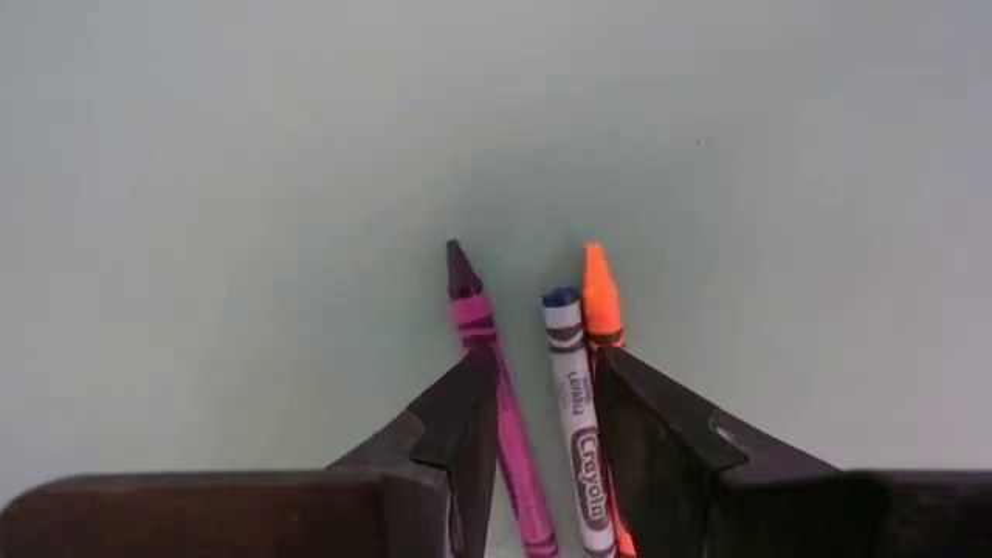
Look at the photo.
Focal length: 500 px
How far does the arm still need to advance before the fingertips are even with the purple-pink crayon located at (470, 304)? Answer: 1.1 in more.
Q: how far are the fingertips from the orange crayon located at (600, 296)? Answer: I'd put it at 1.4 in.
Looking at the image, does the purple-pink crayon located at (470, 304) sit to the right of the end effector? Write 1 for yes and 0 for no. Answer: 0
